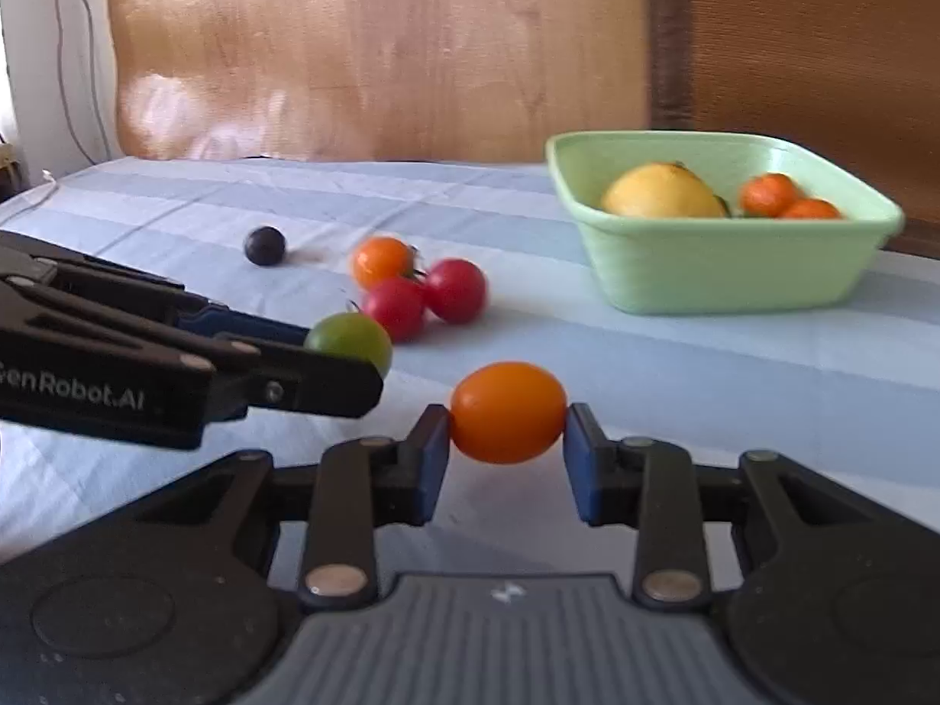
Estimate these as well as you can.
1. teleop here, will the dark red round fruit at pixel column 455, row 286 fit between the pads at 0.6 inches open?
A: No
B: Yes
A
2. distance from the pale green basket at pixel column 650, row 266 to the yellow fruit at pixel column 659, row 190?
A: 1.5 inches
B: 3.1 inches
A
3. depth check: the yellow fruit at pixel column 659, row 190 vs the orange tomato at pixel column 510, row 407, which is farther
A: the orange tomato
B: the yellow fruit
B
